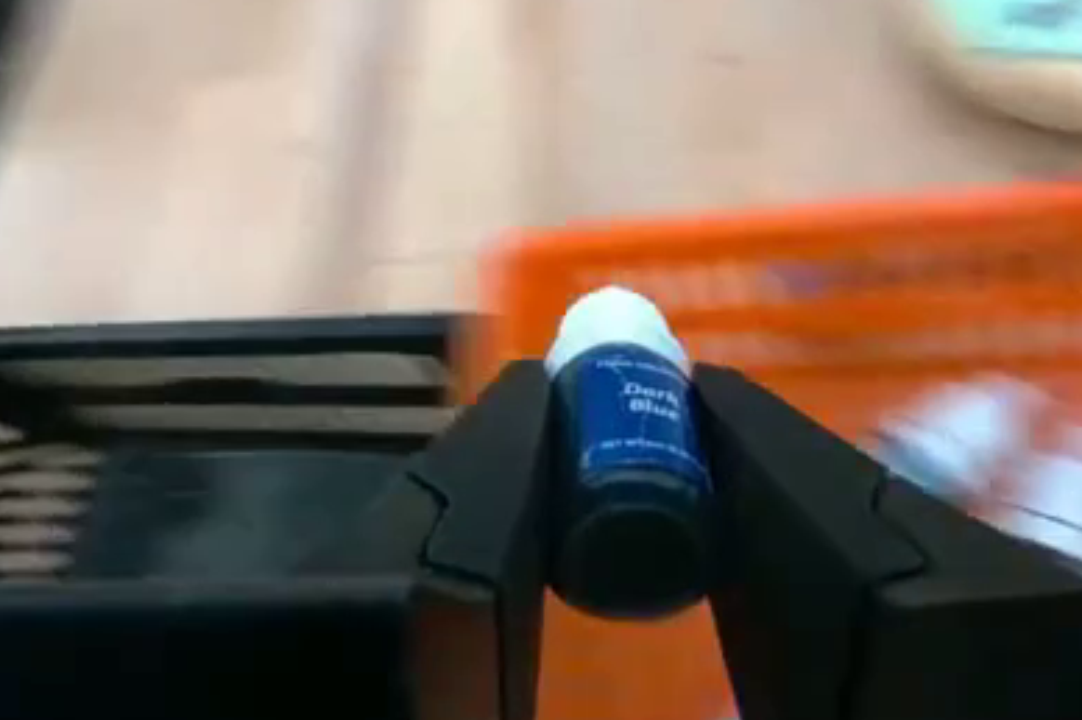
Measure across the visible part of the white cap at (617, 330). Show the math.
Physical size: about 1.4 cm
Edges: (555, 332), (669, 330)
Size in pixels = sqrt((669 - 555)^2 + (332 - 330)^2) = 114 px
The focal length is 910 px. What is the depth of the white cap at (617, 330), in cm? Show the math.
Depth = focal length * physical size / size in pixels = 910 * 1.4 / 114 = 11.2 cm
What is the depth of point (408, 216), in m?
0.258
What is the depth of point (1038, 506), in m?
0.159
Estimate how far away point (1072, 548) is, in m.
0.152
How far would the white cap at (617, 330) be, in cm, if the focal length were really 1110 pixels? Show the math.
Depth = focal length * physical size / size in pixels = 1110 * 1.4 / 114 = 13.6 cm
